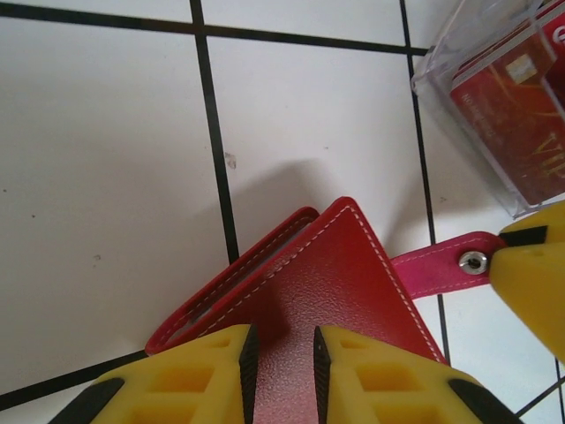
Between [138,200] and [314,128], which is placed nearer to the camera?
[138,200]

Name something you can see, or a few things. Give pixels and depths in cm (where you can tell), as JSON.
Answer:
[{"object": "little silver snap", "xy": [474, 261], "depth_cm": 12.7}, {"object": "credit cards", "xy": [516, 116], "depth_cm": 15.8}, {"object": "clear box", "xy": [459, 53]}]

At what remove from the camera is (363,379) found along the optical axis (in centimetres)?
6.9

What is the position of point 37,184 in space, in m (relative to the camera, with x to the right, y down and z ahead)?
(-0.065, -0.008, 0.093)

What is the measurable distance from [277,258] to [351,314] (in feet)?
0.105

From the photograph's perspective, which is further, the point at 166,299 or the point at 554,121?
the point at 554,121

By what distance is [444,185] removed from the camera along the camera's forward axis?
0.561 ft

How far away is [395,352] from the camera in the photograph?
0.073 m

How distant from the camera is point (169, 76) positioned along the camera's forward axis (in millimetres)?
110

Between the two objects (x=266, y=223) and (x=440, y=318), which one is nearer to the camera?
(x=266, y=223)

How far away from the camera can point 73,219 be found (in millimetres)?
97

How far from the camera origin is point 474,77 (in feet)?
0.505

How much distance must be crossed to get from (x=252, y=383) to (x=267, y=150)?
76mm

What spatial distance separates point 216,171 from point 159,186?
0.063 ft

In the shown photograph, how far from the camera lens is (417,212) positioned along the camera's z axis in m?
0.161

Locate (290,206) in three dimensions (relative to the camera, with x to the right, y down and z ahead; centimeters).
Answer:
(0.4, -0.3, 13.0)

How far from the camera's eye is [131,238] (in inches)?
4.08

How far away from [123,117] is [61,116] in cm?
1.6
